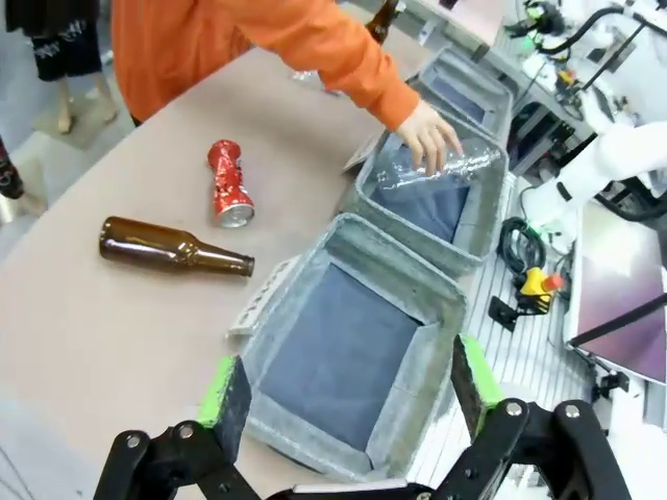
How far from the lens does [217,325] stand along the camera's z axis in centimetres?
43.9

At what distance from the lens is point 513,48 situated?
166.0 centimetres

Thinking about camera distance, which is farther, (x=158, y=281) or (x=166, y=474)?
(x=158, y=281)

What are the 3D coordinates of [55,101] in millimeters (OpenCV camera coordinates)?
(-1409, -782, 1423)

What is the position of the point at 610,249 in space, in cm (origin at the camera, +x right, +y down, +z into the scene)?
(85.8, -2.0, 95.2)

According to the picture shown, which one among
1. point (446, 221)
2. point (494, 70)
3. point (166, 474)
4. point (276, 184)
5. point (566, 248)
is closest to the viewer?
point (166, 474)

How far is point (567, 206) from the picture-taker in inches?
33.52

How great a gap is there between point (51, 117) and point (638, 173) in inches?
89.35

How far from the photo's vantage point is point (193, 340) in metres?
0.420

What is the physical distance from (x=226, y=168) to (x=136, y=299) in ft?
0.695

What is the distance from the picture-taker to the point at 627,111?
1.859 meters

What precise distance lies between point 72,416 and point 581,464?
456 millimetres

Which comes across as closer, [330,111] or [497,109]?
[330,111]

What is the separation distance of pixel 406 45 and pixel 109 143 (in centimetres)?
133.8

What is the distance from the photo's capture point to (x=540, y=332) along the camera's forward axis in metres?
0.812

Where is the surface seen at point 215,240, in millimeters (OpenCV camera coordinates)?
(-159, -21, 487)

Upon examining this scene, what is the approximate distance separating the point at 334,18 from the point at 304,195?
26.6cm

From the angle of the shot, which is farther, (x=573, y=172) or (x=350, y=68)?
(x=573, y=172)

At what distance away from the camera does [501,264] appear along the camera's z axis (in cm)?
86.0

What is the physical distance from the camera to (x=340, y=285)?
518 millimetres

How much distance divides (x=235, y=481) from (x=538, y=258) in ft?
3.246

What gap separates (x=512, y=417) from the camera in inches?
3.36

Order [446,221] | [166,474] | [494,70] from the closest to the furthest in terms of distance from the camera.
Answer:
[166,474], [446,221], [494,70]
